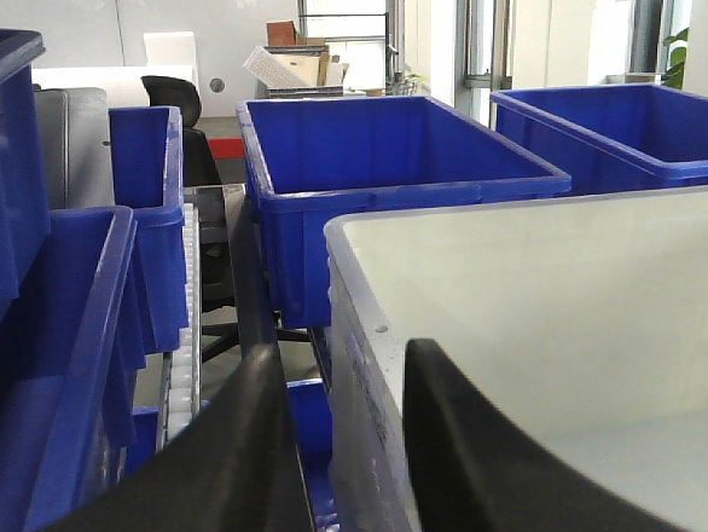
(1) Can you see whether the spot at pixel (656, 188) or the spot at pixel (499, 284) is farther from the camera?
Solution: Checking the spot at pixel (656, 188) against the spot at pixel (499, 284), the farther from the camera turns out to be the spot at pixel (656, 188).
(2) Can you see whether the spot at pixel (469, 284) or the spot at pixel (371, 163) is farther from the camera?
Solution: Checking the spot at pixel (469, 284) against the spot at pixel (371, 163), the farther from the camera turns out to be the spot at pixel (371, 163).
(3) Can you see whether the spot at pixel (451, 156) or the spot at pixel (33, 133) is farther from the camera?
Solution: Checking the spot at pixel (451, 156) against the spot at pixel (33, 133), the farther from the camera turns out to be the spot at pixel (451, 156).
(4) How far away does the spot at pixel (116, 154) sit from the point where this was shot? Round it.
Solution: The spot at pixel (116, 154) lies at roughly 0.93 m from the camera.
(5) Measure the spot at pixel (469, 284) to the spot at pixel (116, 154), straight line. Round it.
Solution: The vector from the spot at pixel (469, 284) to the spot at pixel (116, 154) has a length of 0.69 m.
